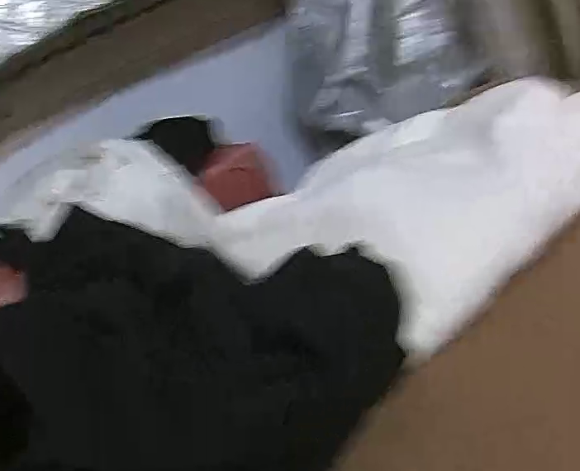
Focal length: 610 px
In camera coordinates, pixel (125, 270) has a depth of 15.2 in.
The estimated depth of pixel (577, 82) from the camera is 50.8 in.
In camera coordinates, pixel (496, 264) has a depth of 18.3 in.
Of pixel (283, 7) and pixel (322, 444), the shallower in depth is pixel (322, 444).
